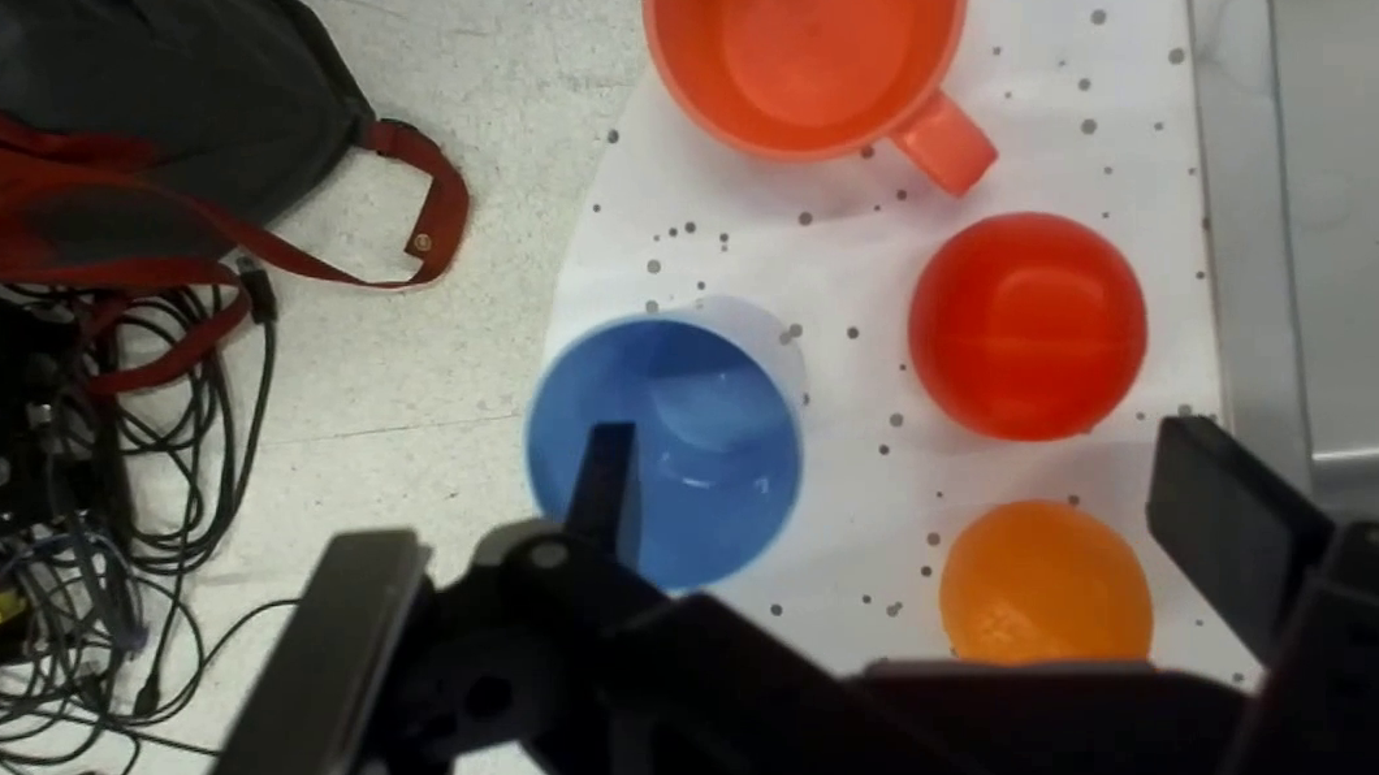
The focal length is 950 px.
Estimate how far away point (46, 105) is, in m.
0.541
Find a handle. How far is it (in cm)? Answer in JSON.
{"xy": [947, 146], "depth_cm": 17.7}
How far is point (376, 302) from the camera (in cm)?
82.9
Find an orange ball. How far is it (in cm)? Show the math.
Pixel: (1046, 587)
Endpoints: (941, 584), (1145, 578)
Size in the image = √((1145 − 941)² + (584 − 578)²) = 204 px
Real size ≈ 4.0 cm
Depth = focal length × real size / size in the image = 950 × 4.0 / 204 = 18.6 cm
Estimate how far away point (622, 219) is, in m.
0.222
